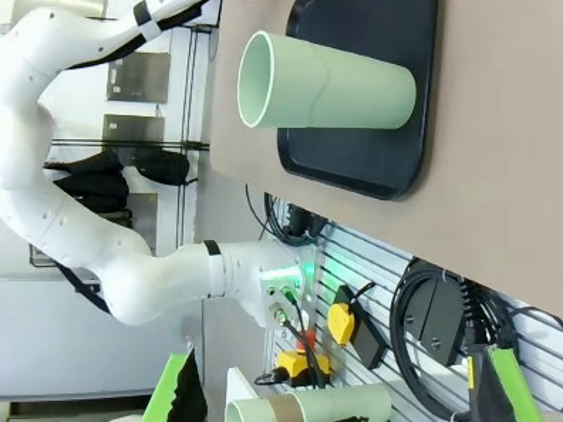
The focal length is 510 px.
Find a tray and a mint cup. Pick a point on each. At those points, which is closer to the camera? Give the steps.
Tray: pixel (377, 12), depth ≈ 54.9 cm
Mint cup: pixel (295, 83), depth ≈ 42.0 cm
Compare the depths: 42.0 < 54.9
Closer: mint cup
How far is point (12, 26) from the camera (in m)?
3.34
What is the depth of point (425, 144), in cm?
47.6
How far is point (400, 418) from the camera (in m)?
0.76
